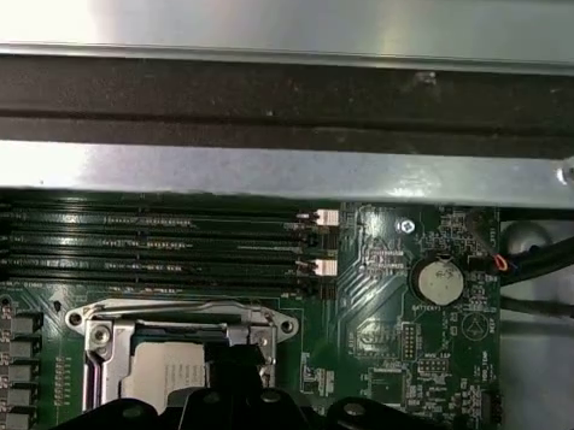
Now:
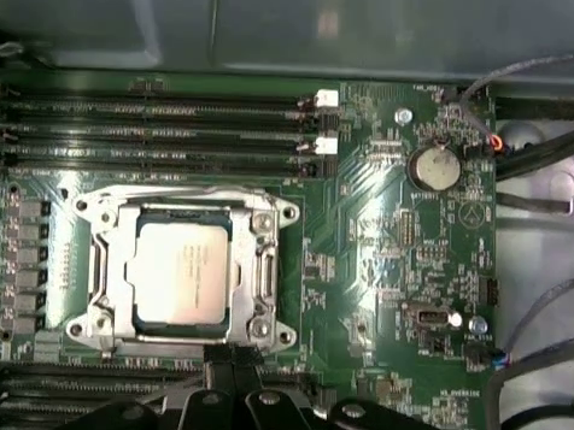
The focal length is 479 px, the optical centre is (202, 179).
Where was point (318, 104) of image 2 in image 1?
[318, 222]
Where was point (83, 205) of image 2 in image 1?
[77, 318]
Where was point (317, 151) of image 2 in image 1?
[317, 271]
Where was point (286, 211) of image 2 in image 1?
[284, 325]
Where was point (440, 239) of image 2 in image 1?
[442, 352]
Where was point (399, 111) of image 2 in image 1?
[401, 221]
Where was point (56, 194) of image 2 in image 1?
[48, 307]
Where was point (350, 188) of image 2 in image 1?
[350, 301]
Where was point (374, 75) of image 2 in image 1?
hidden
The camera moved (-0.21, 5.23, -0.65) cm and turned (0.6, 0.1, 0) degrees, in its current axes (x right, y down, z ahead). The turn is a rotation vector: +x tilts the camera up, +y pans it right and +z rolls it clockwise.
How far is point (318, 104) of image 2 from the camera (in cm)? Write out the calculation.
Same point in image 1: (318, 222)
Lens distortion: small
Corrected for the turn = (318, 222) rotated by (-0.6, -0.1, 0) degrees = (317, 227)
Disparity in y = 227 - 104 = 123 px
Pixels from centre = 227 - 179 = 48 px
Depth = (focal length * move down - pixels from centre * move ahead) / disparity = (479 * 5.23 - 48 * (-0.65)) / 123 = (2505.17 - (-31.2)) / 123 = 2536.37 / 123 = 20.6 cm
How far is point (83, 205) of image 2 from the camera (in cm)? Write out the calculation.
Same point in image 1: (77, 318)
Lens distortion: small
Corrected for the turn = (77, 318) rotated by (-0.6, -0.1, 0) degrees = (76, 324)
Disparity in y = 324 - 205 = 119 px
Pixels from centre = 324 - 179 = 145 px
Depth = (focal length * move down - pixels from centre * move ahead) / disparity = (479 * 5.23 - 145 * (-0.65)) / 119 = (2505.17 - (-94.25)) / 119 = 2599.42 / 119 = 21.8 cm
